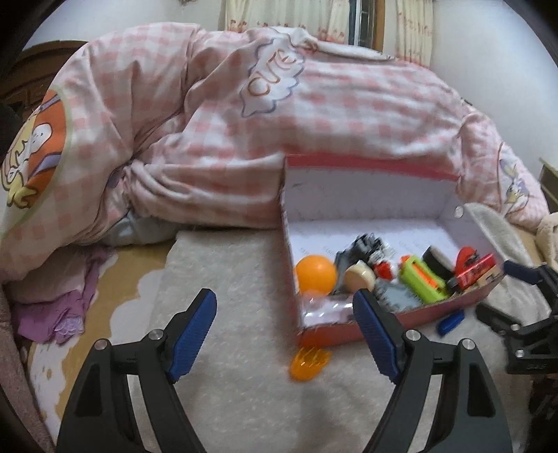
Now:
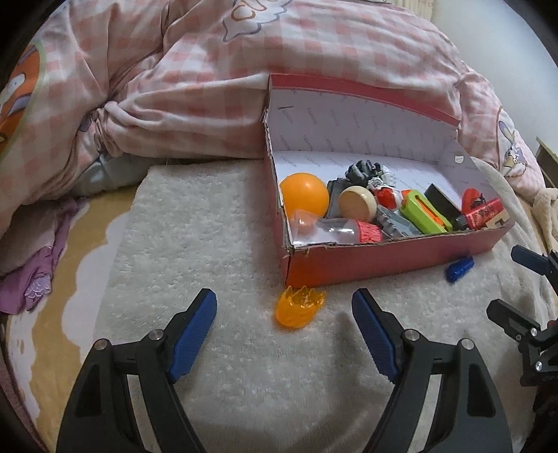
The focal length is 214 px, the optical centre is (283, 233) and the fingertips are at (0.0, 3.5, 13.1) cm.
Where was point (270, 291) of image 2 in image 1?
[287, 351]
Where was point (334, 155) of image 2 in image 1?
[342, 223]
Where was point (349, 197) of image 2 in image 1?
[352, 276]
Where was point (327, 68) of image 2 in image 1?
[336, 146]
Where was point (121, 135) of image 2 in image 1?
[151, 201]
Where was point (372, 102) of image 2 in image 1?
[377, 174]
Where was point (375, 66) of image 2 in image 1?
[379, 139]
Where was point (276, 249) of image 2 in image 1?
[291, 318]
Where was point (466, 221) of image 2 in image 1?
[457, 282]
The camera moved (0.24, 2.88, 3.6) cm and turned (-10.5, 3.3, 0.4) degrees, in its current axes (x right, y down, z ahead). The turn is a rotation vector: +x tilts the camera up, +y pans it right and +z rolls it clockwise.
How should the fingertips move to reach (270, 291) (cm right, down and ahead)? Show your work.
Match in image 1: (287, 351)
Lens distortion: too large to triangulate
Estimated depth ≈ 13.4 cm
Right of the camera = (x - centre x) * depth / focal length = (270 - 283) * 13.4 / 214 = -0.8 cm
Down from the camera = (y - centre y) * depth / focal length = (291 - 233) * 13.4 / 214 = 3.6 cm
Offset = (right, down, depth) - fingertips = (-0.8, 3.6, 13.4) - (0.0, 3.5, 13.1) = (-0.8, 0.1, 0.3) cm
Between the fingers? yes
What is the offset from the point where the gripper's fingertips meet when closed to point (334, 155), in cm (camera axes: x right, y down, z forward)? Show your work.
Match in image 1: (342, 223)
Lens distortion: too large to triangulate
Estimated depth ≈ 23.8 cm
Right of the camera ≈ 6.0 cm
Down from the camera ≈ -9.4 cm
Offset = (right, down, depth) - fingertips = (6.0, -9.4, 23.8) - (0.0, 3.5, 13.1) = (6.0, -12.9, 10.7) cm
Between the fingers? no
